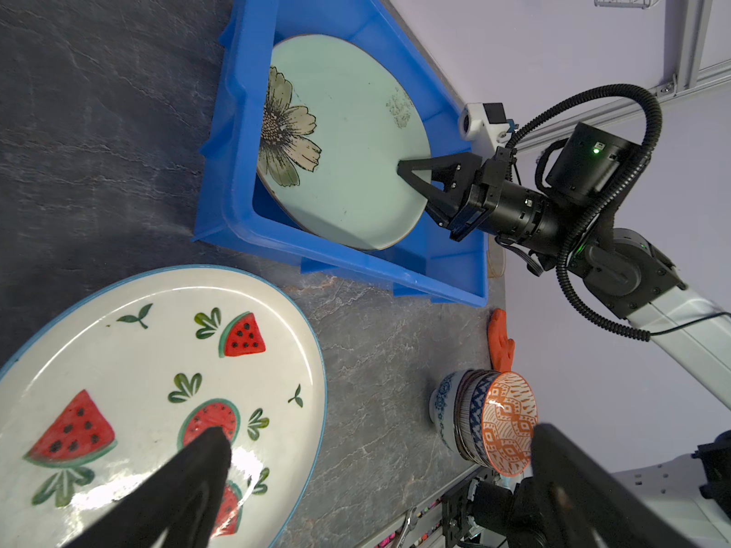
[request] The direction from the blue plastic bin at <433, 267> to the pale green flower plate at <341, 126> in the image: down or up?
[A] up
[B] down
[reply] A
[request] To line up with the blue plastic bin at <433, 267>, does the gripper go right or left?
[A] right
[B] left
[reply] A
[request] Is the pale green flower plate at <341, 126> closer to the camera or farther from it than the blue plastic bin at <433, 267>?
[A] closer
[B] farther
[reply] A
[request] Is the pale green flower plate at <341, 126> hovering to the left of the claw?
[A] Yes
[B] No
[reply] A
